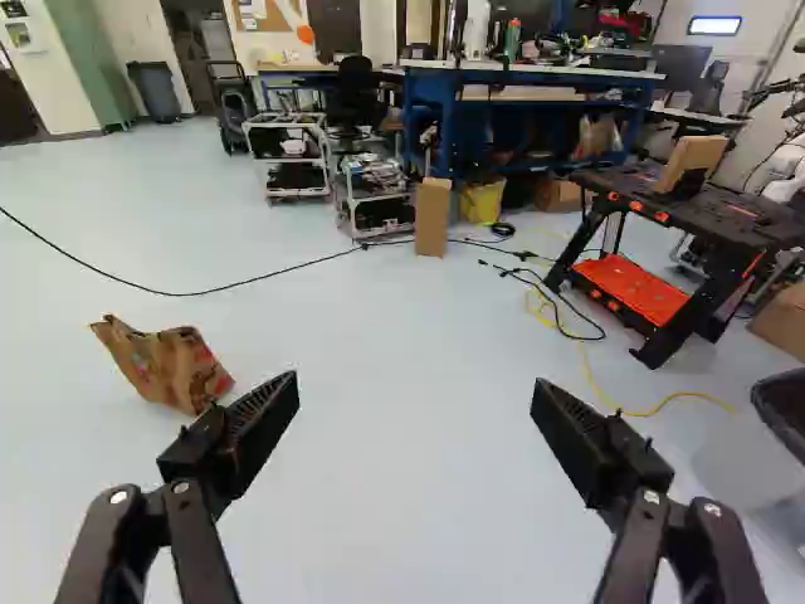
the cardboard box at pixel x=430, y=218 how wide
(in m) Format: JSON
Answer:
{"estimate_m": 0.206}
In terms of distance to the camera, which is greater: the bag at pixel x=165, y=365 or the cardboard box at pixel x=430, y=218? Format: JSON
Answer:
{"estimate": "cardboard box"}
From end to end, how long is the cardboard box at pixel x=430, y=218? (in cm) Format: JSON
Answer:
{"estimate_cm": 48.0}
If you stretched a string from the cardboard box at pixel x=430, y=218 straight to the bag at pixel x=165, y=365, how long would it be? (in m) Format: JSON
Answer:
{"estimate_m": 1.525}
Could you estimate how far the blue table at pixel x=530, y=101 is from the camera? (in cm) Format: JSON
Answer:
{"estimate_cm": 198.2}
